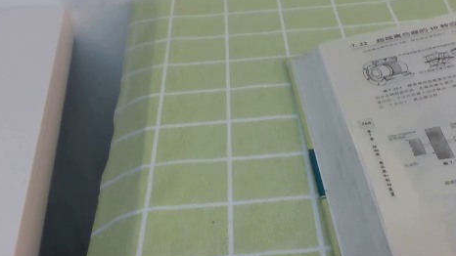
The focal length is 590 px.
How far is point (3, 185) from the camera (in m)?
0.39
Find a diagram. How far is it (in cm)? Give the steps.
Location: (382, 71)
Edges: (364, 77), (406, 64)
Apparent span = √((406 - 364)² + (77 - 64)²) = 44 px
Real span ≈ 3.2 cm
Distance from the camera = focal length · real span / apparent span = 590 · 3.2 / 44 = 42.9 cm
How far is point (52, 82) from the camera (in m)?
0.49
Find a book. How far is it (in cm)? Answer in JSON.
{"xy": [453, 127], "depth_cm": 36.3}
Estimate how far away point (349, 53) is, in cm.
44.8
